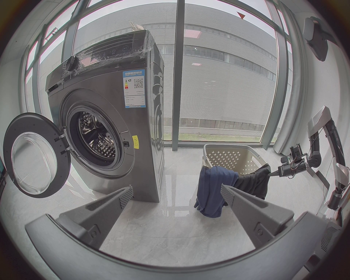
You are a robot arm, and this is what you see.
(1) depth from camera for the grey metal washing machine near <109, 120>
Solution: ~11.6 inches
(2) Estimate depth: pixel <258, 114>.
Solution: ~42.1 inches
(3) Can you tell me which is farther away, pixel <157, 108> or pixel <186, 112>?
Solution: pixel <186, 112>
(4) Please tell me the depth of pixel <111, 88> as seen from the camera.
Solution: ~9.2 inches
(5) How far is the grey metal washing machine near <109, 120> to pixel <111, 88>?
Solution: ~4.6 inches
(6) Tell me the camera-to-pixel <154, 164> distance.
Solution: ~15.4 inches
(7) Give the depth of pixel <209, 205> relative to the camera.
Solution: ~15.8 inches
